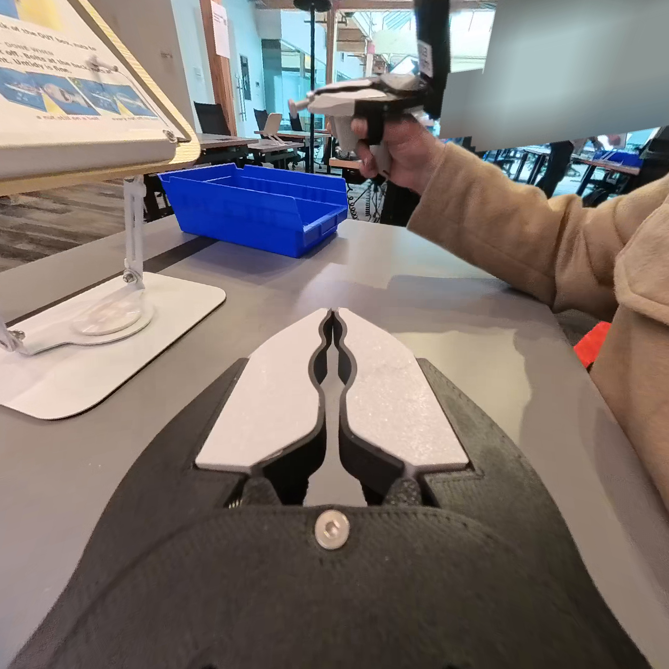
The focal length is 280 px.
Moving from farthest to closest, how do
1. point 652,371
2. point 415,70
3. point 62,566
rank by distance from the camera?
1. point 415,70
2. point 652,371
3. point 62,566

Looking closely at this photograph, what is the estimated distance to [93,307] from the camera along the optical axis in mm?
319

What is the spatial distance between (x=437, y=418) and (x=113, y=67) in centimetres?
40.5

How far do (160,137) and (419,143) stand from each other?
29.8 cm

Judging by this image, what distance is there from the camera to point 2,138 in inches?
6.61

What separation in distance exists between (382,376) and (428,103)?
1.349ft

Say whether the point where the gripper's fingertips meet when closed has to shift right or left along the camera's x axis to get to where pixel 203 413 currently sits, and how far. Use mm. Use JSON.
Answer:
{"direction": "left", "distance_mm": 35}

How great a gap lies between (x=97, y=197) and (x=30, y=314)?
4.417 metres

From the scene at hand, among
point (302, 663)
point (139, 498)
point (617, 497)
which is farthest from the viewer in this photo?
point (617, 497)

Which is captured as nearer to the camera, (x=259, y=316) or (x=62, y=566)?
(x=62, y=566)

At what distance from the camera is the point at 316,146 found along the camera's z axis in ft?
15.210

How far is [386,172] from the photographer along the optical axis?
41.0cm

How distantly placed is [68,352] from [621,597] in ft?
1.491

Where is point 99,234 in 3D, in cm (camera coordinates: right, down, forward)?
(-210.1, -89.6, 250.9)

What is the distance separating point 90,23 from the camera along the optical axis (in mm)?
280

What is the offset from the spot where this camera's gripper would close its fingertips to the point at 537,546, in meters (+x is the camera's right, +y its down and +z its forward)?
(0.036, 0.048, -0.092)

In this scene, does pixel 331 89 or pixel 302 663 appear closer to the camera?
pixel 302 663

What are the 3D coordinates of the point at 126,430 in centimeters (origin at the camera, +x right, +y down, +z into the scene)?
(-16.0, 7.4, 21.7)

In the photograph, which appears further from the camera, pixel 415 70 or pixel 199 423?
pixel 415 70

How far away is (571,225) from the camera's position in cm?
36.4

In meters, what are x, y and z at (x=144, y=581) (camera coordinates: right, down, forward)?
(-0.029, 0.038, 0.043)

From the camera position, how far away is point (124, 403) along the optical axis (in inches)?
9.30

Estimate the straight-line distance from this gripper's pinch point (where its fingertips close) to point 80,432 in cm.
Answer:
22.2

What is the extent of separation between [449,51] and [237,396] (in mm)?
443

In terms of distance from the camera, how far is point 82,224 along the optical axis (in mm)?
2695

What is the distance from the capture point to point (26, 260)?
6.659ft

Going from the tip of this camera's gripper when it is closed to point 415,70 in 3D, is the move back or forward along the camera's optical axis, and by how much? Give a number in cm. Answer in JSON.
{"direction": "forward", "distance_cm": 172.6}
